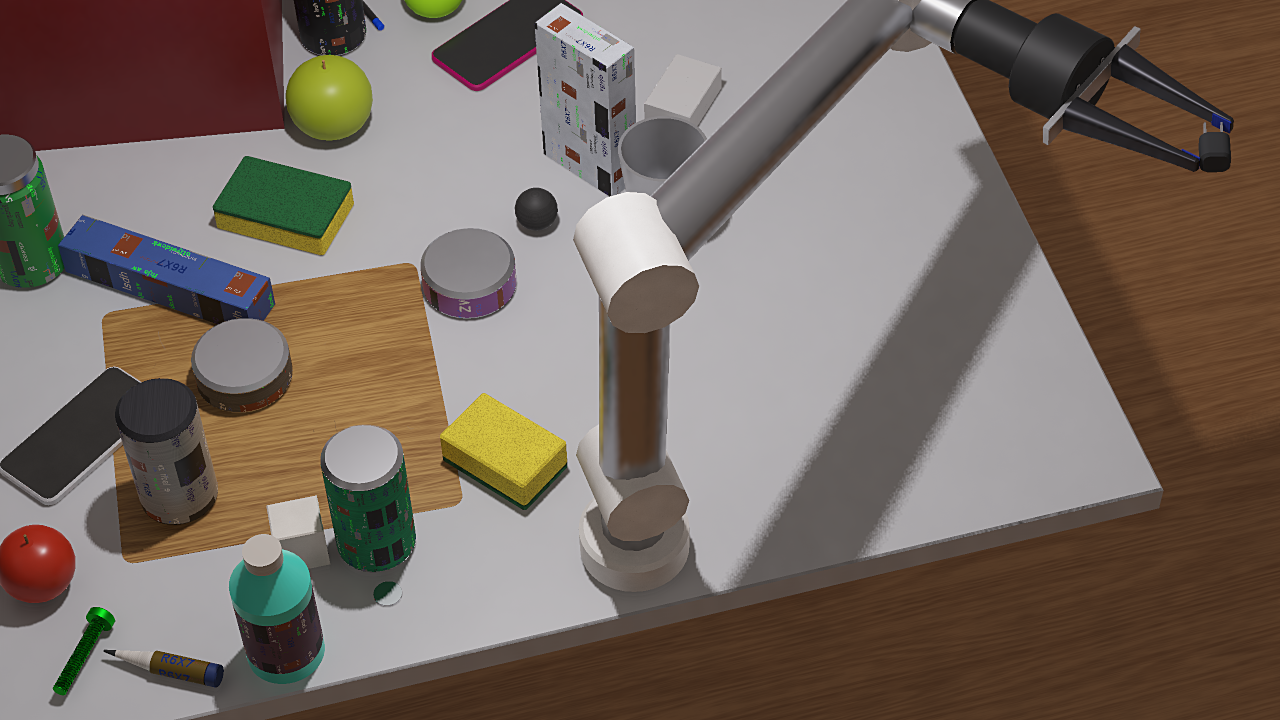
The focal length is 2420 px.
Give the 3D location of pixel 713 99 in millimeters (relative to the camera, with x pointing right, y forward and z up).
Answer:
(71, 2337, 252)

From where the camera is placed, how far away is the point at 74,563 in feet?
6.471

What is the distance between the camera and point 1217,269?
320.5 cm

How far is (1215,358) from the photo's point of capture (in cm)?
310.9

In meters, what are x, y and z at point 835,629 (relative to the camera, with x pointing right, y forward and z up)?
(0.231, 2.858, -0.319)

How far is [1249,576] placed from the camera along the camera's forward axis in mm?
2895

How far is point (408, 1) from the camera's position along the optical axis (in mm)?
2395

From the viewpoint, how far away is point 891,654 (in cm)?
283.4

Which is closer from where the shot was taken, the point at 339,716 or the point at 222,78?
the point at 222,78

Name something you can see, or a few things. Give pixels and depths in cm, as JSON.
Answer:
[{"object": "phone", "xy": [494, 43], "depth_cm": 238.4}, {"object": "block", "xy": [300, 529], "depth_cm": 196.4}]

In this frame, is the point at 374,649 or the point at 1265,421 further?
the point at 1265,421

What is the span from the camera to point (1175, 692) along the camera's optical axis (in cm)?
279.5

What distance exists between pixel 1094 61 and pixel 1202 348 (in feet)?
4.199

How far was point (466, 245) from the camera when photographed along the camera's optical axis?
2178mm

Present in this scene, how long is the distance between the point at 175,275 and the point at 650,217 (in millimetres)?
607

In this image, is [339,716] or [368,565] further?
[339,716]

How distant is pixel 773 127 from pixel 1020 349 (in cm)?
42.2

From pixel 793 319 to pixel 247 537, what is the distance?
20.49 inches
